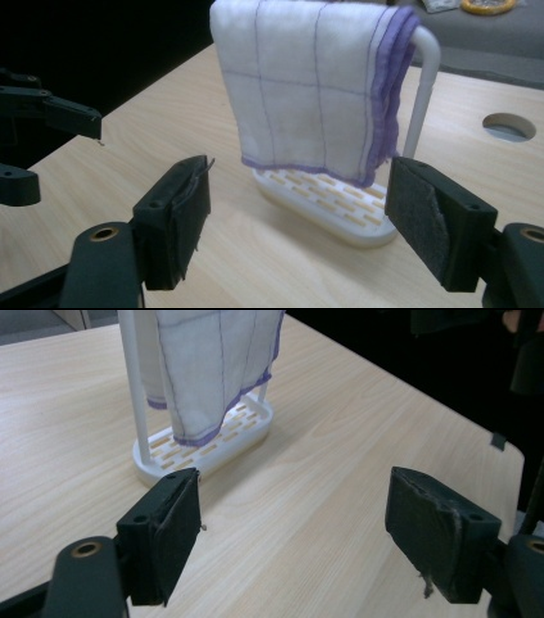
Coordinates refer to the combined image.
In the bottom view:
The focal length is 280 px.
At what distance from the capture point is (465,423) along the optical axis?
1.535ft

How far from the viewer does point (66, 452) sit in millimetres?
261

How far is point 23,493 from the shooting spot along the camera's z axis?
0.745 feet

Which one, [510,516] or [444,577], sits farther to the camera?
[510,516]

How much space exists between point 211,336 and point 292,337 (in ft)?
1.291

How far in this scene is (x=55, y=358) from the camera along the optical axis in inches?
13.38

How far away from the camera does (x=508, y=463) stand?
41.8cm

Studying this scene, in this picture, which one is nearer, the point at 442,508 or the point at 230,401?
the point at 442,508

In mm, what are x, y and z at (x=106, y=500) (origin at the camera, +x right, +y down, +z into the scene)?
(-144, 31, 240)

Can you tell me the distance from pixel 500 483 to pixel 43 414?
567 millimetres

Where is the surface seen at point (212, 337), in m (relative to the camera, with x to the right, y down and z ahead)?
(-0.038, -0.081, 0.178)

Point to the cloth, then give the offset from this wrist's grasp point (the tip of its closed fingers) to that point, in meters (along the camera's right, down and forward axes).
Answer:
(207, 363), offset (-0.053, -0.075, 0.073)

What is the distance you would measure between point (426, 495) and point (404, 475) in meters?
0.012

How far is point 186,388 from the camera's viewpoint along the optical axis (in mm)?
186

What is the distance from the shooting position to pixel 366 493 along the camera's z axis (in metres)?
0.316

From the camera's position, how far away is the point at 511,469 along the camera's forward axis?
410 millimetres

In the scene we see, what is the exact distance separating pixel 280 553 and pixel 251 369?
0.167 metres
